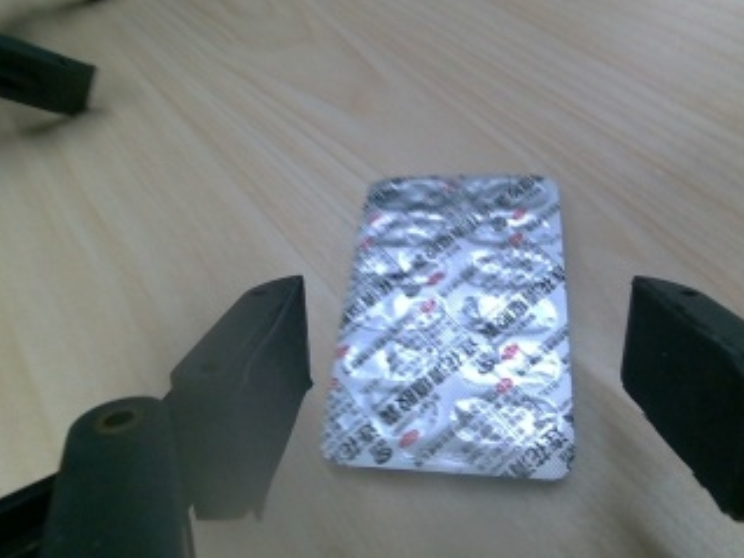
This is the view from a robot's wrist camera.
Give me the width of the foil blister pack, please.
6.0 cm
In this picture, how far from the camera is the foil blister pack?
12.5 cm
